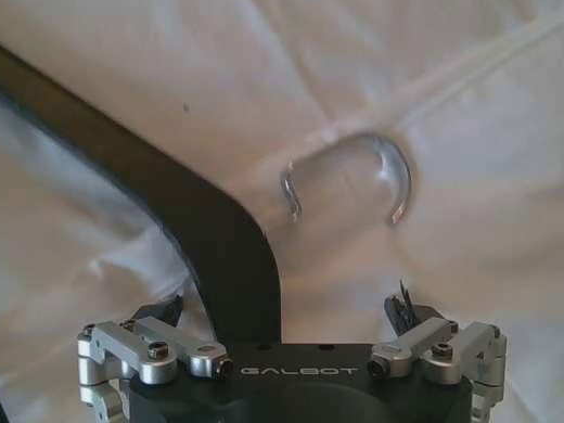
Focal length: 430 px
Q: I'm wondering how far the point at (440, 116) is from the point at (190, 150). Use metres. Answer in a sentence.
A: A straight line from the point at (190, 150) to the point at (440, 116) would be 0.144 m long.
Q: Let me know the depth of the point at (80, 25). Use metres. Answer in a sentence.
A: By my estimate, the point at (80, 25) is 0.198 m from the camera.
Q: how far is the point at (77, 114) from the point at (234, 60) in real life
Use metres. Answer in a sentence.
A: Taking depth into account, the point at (234, 60) and the point at (77, 114) are 0.083 m apart.
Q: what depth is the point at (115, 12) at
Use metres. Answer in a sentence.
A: Seen from the camera, the point at (115, 12) lies at a depth of 0.203 m.
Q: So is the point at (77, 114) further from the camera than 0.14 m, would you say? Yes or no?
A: Yes
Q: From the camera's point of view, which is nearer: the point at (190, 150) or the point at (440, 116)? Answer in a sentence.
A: Between the point at (440, 116) and the point at (190, 150), the nearer to the camera turns out to be the point at (190, 150).
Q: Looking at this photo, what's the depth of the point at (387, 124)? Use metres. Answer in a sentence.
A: Along the camera's viewing axis, the point at (387, 124) is 0.239 m out.
